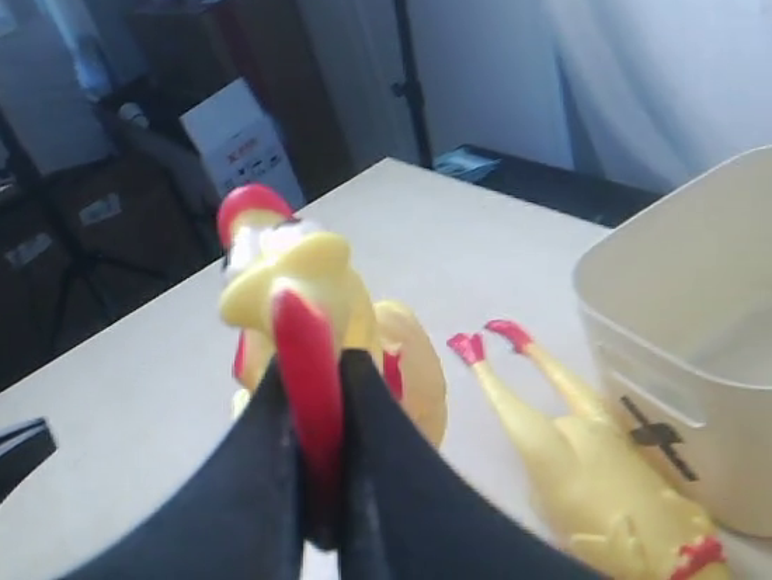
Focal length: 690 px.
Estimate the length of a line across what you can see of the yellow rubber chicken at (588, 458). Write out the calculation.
Physical size ≈ 7.7 cm
Opposite edges: (537, 507), (621, 429)
Size in the image = sqrt((621 - 537)^2 + (507 - 429)^2) = 115 px
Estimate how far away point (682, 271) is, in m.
0.559
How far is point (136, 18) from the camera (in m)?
2.104
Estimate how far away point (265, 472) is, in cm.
7.8
